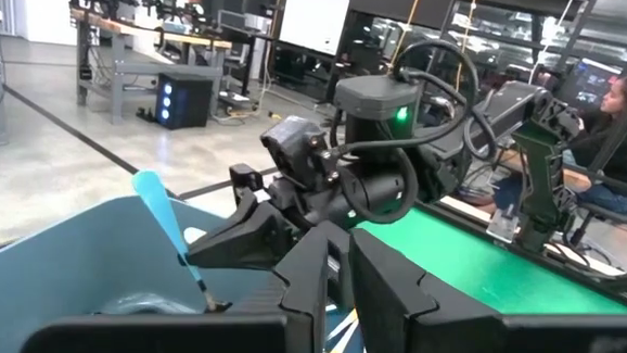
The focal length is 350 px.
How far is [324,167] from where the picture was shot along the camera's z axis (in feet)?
0.877

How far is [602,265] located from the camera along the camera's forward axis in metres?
0.756

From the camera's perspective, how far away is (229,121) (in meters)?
3.689

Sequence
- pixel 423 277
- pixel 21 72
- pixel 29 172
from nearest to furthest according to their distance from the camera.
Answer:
pixel 423 277
pixel 29 172
pixel 21 72

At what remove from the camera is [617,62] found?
3.639 metres

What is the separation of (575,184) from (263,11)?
3.038 metres

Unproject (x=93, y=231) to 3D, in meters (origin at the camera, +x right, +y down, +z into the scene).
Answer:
(-0.192, 0.048, 0.299)

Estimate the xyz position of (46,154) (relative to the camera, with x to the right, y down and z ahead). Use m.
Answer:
(-1.678, -0.137, 2.146)

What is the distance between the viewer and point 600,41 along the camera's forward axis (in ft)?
12.127

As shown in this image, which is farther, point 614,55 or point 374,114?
point 614,55

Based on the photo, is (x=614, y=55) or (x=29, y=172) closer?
(x=29, y=172)

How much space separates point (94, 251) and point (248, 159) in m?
2.639

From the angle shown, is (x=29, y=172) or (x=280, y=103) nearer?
(x=29, y=172)

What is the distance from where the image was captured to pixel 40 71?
3.625m

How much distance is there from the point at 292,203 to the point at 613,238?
396.2cm

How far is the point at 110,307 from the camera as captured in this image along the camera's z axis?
324mm

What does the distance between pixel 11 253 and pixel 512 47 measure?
4.871m

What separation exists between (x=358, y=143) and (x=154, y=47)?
3.209 metres

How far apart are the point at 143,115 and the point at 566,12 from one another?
441.9 centimetres

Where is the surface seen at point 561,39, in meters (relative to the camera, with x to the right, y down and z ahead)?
(2.704, -1.492, 3.889)

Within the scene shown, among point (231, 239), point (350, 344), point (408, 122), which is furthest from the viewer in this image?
point (350, 344)

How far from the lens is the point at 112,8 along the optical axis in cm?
269.2

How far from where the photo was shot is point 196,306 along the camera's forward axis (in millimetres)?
347
